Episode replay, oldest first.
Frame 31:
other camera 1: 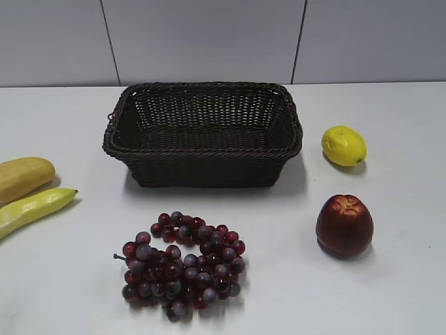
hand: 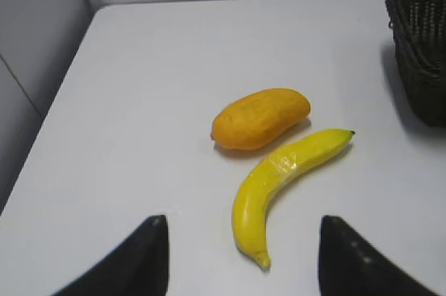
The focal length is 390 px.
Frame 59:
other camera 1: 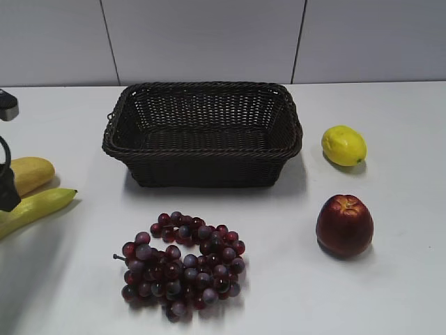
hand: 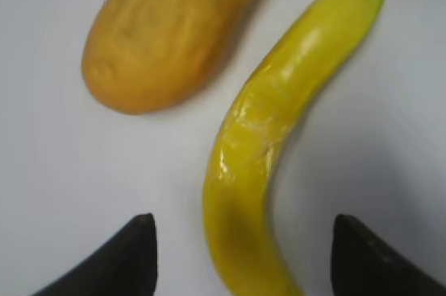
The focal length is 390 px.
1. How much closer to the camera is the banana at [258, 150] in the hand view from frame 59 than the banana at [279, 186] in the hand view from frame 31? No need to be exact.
21cm
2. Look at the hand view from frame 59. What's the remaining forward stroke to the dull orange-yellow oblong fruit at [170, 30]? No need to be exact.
7cm
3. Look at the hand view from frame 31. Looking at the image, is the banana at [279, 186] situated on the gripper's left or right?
right
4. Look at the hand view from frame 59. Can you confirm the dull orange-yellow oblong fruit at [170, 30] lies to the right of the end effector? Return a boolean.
false
